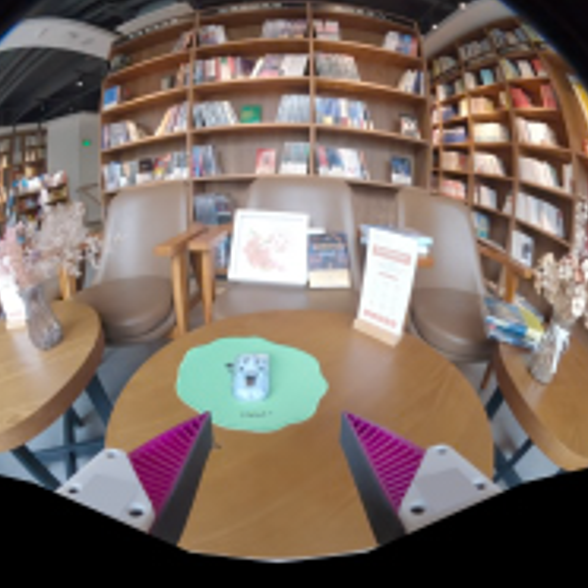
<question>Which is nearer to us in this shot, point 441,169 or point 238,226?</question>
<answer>point 238,226</answer>
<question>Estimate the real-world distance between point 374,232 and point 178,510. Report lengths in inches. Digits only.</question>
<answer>20.7</answer>
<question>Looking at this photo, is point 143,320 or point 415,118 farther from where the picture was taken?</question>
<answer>point 415,118</answer>
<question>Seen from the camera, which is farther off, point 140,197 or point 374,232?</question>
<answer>point 140,197</answer>
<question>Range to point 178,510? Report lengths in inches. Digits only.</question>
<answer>2.9</answer>
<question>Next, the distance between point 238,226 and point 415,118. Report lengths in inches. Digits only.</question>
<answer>68.9</answer>
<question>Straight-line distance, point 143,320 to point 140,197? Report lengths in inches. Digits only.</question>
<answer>26.8</answer>
